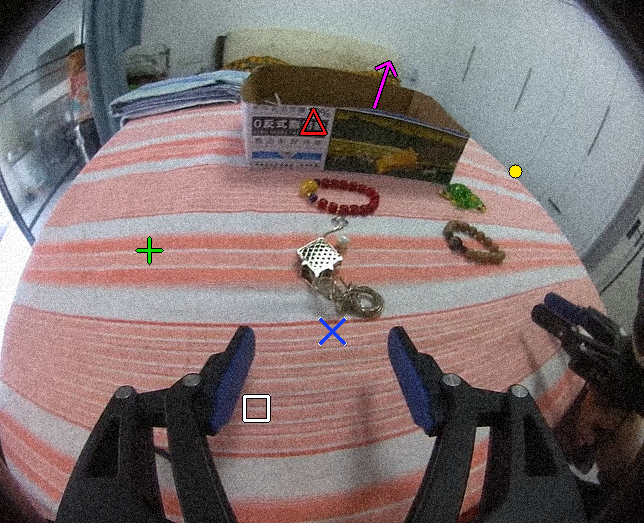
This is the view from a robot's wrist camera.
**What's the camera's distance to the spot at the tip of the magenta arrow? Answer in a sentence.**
I'd estimate 69.3 inches.

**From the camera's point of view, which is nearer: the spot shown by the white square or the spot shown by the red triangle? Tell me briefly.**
Going with the spot shown by the white square.

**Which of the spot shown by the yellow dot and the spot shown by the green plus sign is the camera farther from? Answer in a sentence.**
The spot shown by the yellow dot is further.

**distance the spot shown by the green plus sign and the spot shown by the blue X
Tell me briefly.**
Just about 6.2 inches.

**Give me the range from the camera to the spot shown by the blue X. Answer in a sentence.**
It's about 6.1 inches away.

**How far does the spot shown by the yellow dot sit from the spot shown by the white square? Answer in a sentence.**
That's roughly 92.6 inches.

